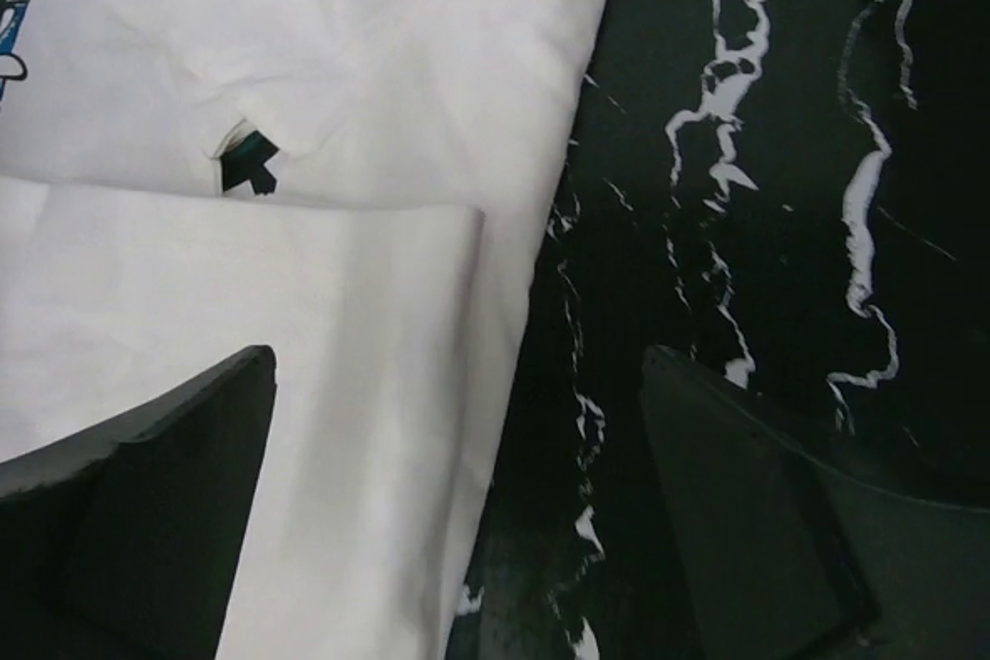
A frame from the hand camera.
Q: Relative to the gripper, how far over to the left or right is the cloth at <49, 330>? Answer in cm.
A: left 14.9 cm
Q: Would a 10 cm advance of the TCP along its approach vector fall short of the cloth at <49, 330>?
A: no
